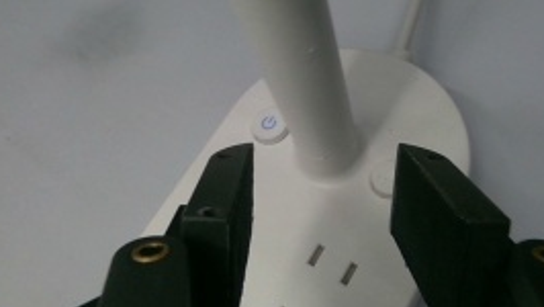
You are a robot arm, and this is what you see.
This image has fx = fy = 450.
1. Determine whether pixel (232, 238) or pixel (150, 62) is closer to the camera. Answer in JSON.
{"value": "pixel (232, 238)"}
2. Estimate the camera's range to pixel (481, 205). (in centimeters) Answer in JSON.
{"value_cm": 7.4}
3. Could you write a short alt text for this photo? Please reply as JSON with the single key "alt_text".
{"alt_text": "Two black gripper fingers reach over a white device base with round buttons and an upright post, on a pale surface."}
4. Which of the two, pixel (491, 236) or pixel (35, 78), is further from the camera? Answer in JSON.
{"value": "pixel (35, 78)"}
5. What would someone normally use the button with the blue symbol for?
It is normally used to turn the device on or off.
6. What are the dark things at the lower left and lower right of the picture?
The gripper's black fingers
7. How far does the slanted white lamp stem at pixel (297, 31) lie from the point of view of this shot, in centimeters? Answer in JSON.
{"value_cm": 10.0}
